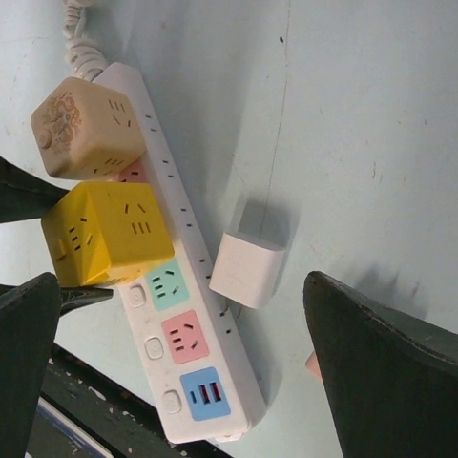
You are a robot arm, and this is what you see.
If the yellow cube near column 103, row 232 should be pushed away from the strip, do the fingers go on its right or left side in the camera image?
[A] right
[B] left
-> A
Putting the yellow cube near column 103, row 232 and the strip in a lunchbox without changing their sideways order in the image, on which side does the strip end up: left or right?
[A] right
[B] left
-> A
